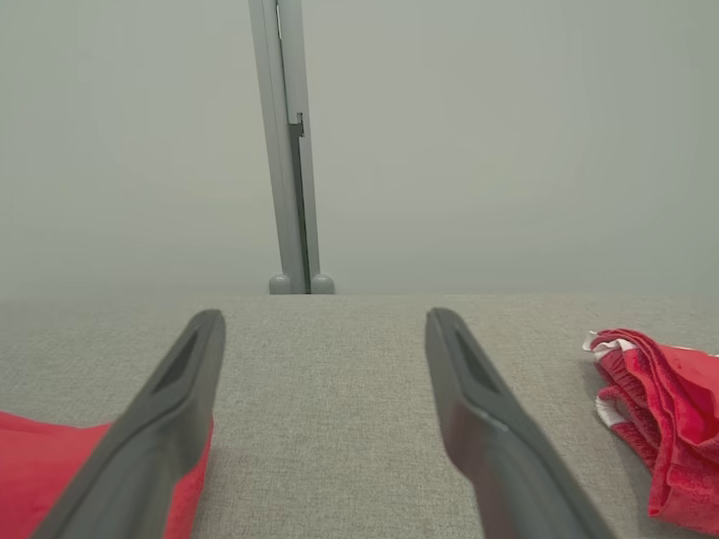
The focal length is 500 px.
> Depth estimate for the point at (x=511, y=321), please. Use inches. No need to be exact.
18 inches
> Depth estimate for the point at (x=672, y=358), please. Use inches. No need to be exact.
11 inches
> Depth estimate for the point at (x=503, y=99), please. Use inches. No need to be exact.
28 inches
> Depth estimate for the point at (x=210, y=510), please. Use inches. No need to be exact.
10 inches
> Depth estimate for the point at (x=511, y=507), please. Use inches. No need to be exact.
3 inches
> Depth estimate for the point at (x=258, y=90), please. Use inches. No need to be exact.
29 inches
